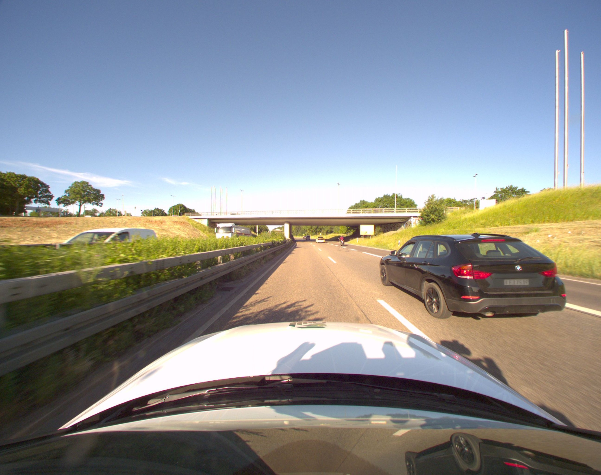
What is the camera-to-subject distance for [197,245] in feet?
21.9

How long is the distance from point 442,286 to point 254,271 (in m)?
7.41

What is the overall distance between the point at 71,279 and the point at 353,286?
593 centimetres

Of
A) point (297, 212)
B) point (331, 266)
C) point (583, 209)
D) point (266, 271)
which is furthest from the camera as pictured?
point (297, 212)

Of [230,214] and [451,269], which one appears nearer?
[451,269]

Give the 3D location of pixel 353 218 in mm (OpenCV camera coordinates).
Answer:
(11130, -3972, 50886)

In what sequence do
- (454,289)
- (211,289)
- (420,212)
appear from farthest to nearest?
(420,212), (211,289), (454,289)

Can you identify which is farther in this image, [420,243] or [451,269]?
[420,243]

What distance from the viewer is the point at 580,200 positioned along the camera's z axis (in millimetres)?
20596

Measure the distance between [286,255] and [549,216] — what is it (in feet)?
79.3

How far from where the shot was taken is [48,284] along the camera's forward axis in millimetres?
2311

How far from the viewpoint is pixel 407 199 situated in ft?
244

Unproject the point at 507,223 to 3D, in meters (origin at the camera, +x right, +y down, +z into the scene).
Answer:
(20.96, -1.33, 23.28)

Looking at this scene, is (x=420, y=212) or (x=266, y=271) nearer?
(x=266, y=271)

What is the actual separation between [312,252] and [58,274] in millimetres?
19087

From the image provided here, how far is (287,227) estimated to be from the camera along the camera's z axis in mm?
58492

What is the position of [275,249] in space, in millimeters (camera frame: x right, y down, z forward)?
(-2353, 1048, 18269)

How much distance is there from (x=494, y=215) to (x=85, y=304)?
115 feet

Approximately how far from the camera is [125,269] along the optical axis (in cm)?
328

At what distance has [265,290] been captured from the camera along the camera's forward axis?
6.43m

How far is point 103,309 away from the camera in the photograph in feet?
8.84

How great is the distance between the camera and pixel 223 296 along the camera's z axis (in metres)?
5.82

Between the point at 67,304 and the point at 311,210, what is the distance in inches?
1970
